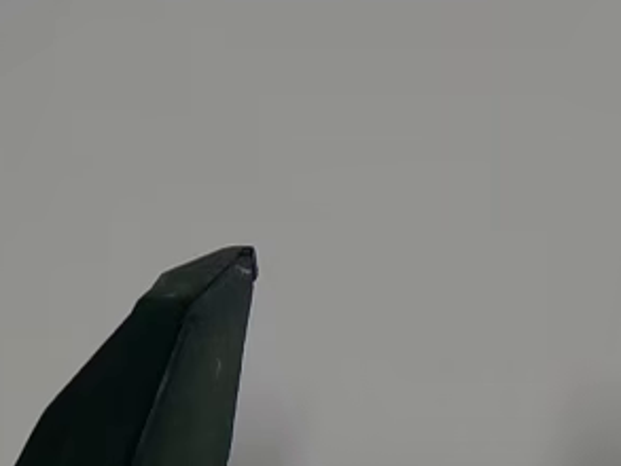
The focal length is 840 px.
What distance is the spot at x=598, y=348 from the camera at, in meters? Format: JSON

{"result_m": 0.201}

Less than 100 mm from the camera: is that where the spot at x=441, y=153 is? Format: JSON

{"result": false}

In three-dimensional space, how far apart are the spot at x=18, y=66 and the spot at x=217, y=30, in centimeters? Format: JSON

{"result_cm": 7.9}

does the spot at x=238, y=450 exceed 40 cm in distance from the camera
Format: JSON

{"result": false}

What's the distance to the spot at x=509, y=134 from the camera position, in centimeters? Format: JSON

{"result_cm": 26.0}

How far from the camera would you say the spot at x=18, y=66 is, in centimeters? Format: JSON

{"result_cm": 33.7}

